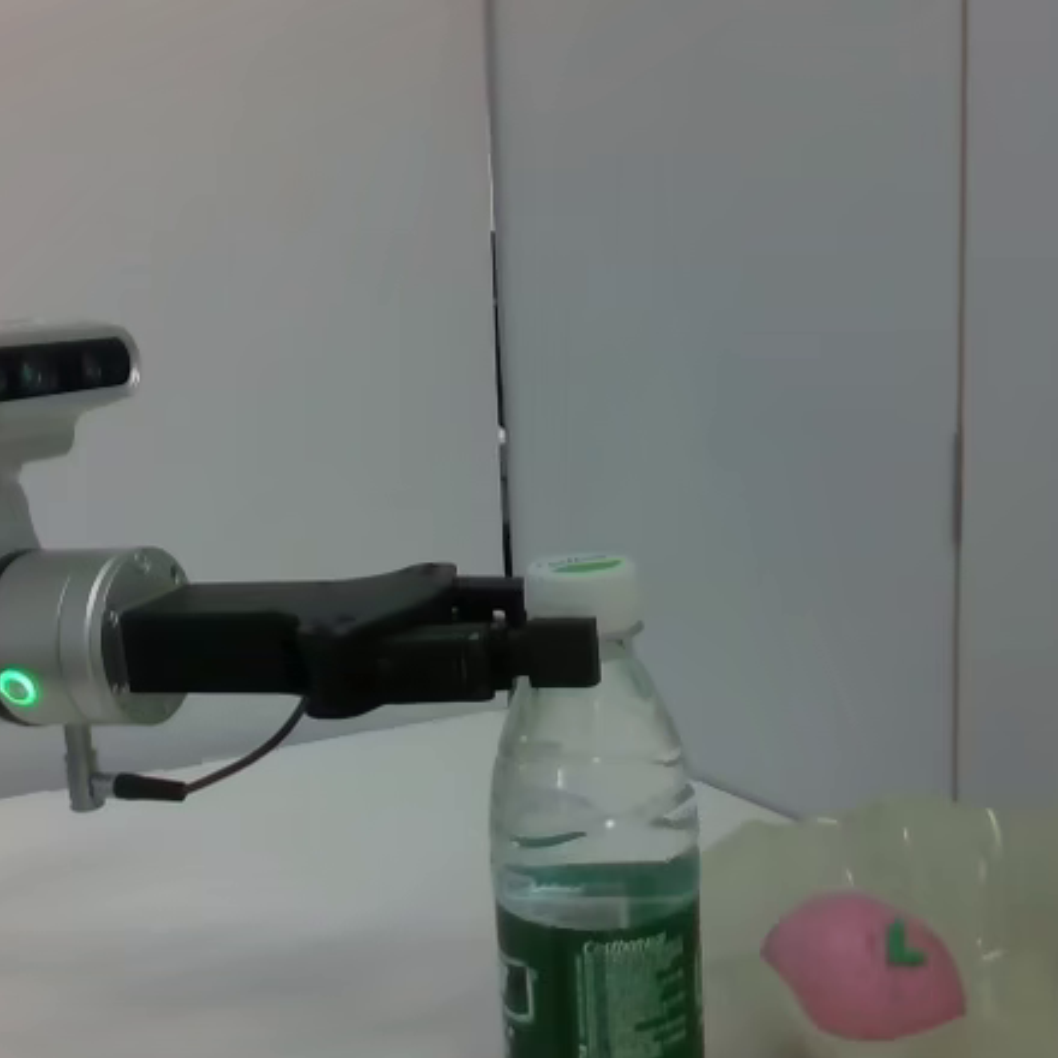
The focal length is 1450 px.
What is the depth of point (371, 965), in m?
0.60
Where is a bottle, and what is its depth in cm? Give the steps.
Pixel: (595, 816)
Opposite edges: (494, 857), (698, 853)
Span in pixels = √((698 - 494)² + (857 - 853)²) = 204 px
Physical span ≈ 6.0 cm
Distance = focal length · physical span / span in pixels = 1450 · 6.0 / 204 = 42.6 cm
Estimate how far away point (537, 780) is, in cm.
41.9
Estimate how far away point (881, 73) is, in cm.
64.4
